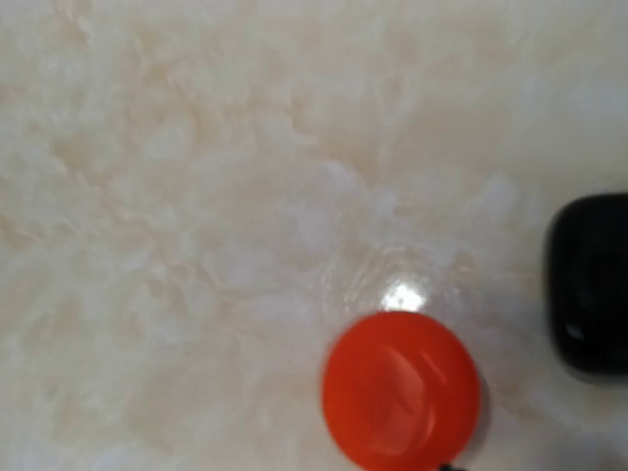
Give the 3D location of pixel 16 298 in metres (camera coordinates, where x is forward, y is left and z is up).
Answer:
(0.222, 0.142, -0.031)

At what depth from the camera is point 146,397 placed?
0.184 m

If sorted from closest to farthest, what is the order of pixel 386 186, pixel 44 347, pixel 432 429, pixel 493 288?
pixel 432 429, pixel 493 288, pixel 386 186, pixel 44 347

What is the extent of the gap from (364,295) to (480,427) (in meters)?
0.057

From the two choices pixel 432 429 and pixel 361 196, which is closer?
pixel 432 429

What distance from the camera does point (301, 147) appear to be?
192 mm

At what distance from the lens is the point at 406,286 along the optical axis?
16.4 cm

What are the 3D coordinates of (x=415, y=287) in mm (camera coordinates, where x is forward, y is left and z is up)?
(163, -35, -17)

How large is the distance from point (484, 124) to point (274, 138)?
0.081 meters

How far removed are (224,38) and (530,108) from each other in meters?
0.139

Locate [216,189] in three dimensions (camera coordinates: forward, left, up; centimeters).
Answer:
(20.0, 3.7, 1.9)

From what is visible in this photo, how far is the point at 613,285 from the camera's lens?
0.124 meters

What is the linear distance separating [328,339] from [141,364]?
0.077 meters

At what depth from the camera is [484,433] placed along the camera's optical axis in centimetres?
14.4

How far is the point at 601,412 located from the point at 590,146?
0.087 meters

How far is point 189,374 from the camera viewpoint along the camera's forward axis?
18.1cm

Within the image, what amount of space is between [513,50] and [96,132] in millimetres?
193

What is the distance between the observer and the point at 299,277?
0.178m

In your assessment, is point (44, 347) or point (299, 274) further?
point (44, 347)

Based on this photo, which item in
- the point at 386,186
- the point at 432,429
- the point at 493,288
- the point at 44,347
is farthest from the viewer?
the point at 44,347

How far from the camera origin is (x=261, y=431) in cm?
16.6

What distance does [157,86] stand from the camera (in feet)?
0.750
